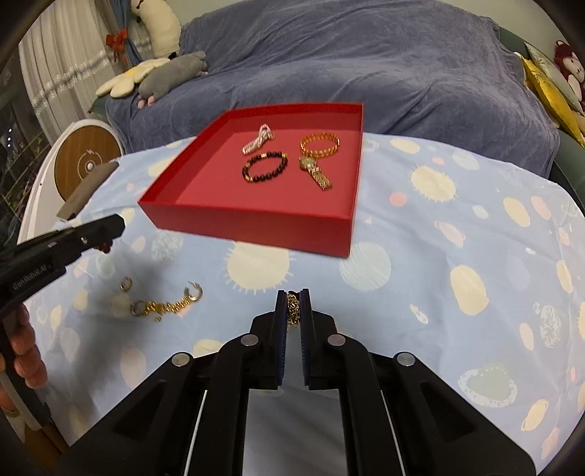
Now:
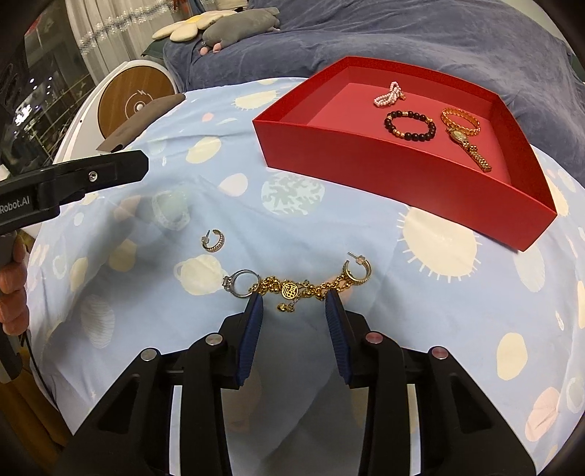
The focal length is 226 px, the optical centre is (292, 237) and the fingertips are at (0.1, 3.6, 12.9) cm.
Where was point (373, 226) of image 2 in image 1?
[209, 262]
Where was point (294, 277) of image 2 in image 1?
[161, 301]
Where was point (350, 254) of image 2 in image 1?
[190, 282]
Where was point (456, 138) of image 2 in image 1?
[304, 167]
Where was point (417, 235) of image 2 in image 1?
[239, 263]
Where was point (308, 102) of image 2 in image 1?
[186, 169]
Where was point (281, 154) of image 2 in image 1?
[161, 220]
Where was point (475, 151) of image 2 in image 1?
[319, 174]
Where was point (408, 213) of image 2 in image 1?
[235, 248]
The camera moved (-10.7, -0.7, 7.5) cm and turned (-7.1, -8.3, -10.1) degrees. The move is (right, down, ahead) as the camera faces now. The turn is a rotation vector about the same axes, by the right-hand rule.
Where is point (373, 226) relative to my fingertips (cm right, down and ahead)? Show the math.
Match in image 1: (209, 262)
Lens distortion: too large to triangulate
Depth by eye ≈ 14.5 cm
Right of the camera ≈ 5.5 cm
Down from the camera ≈ -0.8 cm
Offset = (right, down, depth) - fingertips = (5.5, -0.8, 14.5) - (0.1, 3.6, 12.9) = (5.4, -4.4, 1.6) cm
Would closing now pinch that exact spot? no
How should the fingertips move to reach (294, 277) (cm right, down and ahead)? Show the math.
Match in image 1: (161, 301)
Lens distortion: too large to triangulate
Depth by eye ≈ 13.6 cm
Right of the camera = (x - centre x) · depth / focal length = (294 - 292) · 13.6 / 226 = 0.1 cm
Down from the camera = (y - centre y) · depth / focal length = (277 - 237) · 13.6 / 226 = 2.4 cm
Offset = (right, down, depth) - fingertips = (0.1, 2.4, 13.6) - (0.1, 3.6, 12.9) = (0.0, -1.2, 0.7) cm
Would closing now pinch that exact spot? maybe
